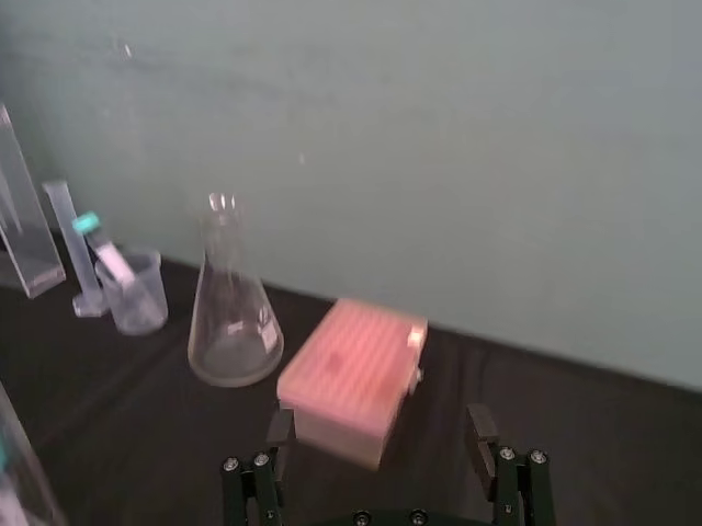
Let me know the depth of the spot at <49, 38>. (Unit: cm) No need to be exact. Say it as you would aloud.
Sixty-three centimetres.
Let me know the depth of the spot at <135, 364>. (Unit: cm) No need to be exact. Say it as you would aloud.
Fifty centimetres.
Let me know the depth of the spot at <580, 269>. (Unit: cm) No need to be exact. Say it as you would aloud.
Fifty-one centimetres.
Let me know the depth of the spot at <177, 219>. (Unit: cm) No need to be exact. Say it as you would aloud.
Seventy centimetres.
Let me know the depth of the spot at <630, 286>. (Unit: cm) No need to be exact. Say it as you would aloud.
Fifty centimetres.
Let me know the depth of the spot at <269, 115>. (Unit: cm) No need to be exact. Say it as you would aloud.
Fifty-six centimetres.
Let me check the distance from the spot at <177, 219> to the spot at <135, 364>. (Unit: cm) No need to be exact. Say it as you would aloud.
Twenty-eight centimetres.
